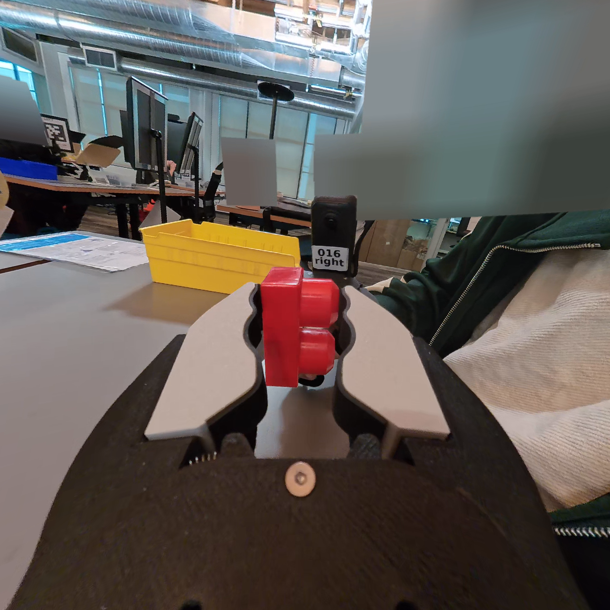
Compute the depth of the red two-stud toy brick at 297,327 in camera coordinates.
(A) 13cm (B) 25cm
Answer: A
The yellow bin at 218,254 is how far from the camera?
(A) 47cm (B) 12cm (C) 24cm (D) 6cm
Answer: A
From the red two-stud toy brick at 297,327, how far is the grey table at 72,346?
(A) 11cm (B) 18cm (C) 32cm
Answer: C
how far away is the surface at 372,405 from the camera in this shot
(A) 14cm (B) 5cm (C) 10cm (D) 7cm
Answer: D
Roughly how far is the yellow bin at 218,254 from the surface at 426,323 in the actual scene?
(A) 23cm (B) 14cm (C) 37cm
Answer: C
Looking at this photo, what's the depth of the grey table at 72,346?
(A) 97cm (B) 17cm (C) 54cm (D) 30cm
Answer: D
